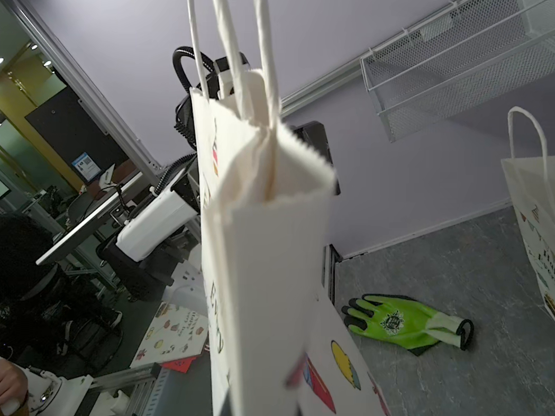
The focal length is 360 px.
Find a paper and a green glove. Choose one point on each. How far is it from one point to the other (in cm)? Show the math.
Paper: at (177, 330), depth ≈ 103.1 cm
Green glove: at (396, 319), depth ≈ 65.3 cm
Offset in the image plane ≈ 51.7 cm
Depth offset = 103.1 − 65.3 = 37.8 cm
Total distance = √(offset in the image plane² + depth offset²) = √(51.7² + 37.8²) = 64.0 cm
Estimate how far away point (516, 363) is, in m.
0.511
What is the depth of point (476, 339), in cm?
56.4
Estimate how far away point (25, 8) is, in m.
0.771
